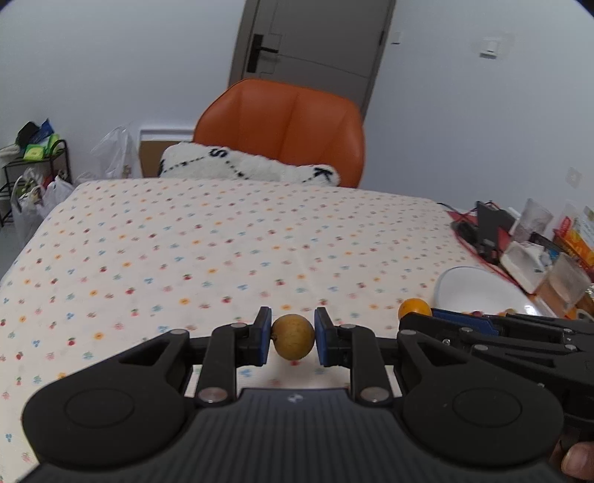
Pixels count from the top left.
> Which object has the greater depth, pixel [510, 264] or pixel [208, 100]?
pixel [208, 100]
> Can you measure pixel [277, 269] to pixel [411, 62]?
1.515 m
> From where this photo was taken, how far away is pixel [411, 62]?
1.166 m
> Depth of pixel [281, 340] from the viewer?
0.135 m
